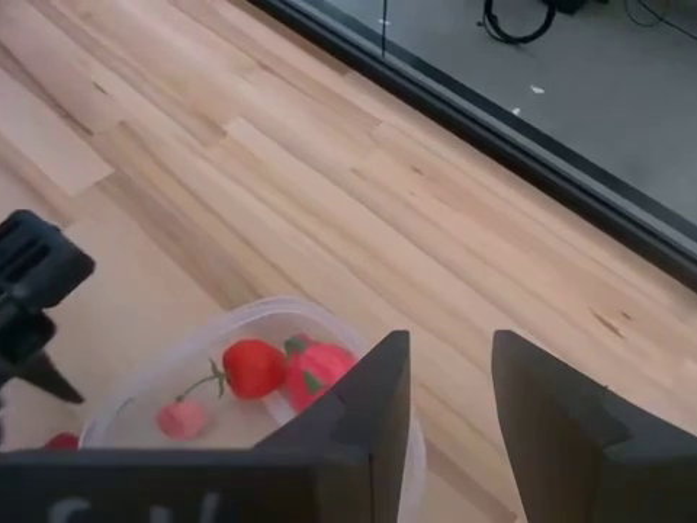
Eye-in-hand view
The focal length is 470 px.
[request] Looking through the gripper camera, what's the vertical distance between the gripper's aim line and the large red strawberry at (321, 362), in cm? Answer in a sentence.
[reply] Seen from the wrist camera, the large red strawberry at (321, 362) sits off the gripper axis vertically, at 10.2 cm down.
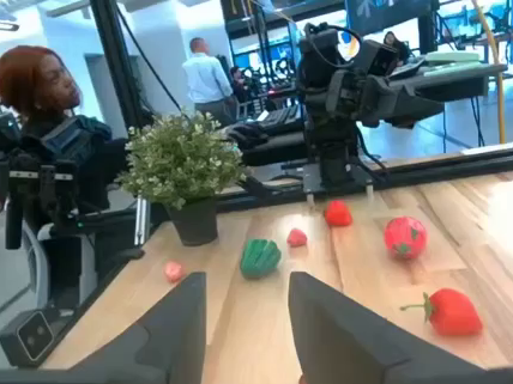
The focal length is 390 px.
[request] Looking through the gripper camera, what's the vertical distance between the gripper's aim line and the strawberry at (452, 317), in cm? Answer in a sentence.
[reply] Seen from the wrist camera, the strawberry at (452, 317) sits off the gripper axis vertically, at 13.9 cm down.
